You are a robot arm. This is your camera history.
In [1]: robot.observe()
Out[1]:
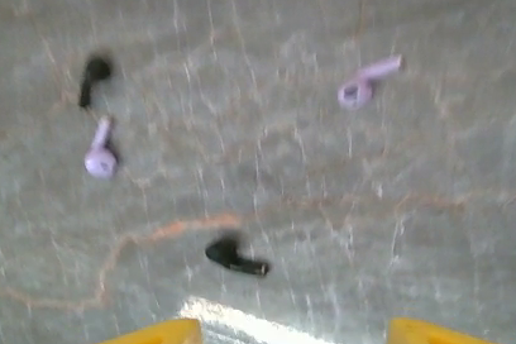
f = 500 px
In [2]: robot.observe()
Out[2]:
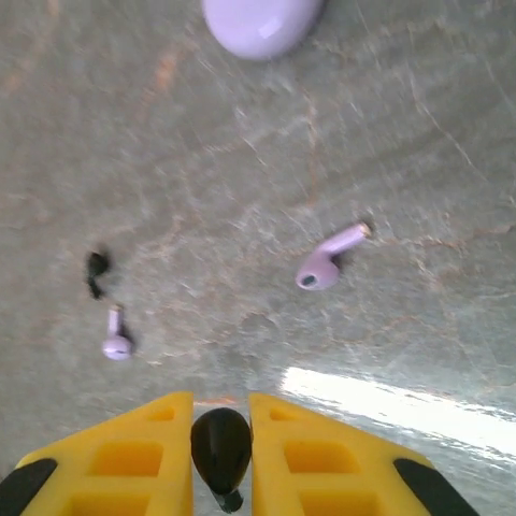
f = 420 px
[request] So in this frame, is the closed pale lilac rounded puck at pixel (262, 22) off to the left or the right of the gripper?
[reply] Right.
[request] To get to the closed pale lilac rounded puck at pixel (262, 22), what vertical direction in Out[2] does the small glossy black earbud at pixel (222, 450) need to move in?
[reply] Up.
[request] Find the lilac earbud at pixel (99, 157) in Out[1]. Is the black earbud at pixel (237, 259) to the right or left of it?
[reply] Right.
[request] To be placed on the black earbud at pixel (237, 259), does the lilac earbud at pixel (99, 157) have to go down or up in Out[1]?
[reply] Down.
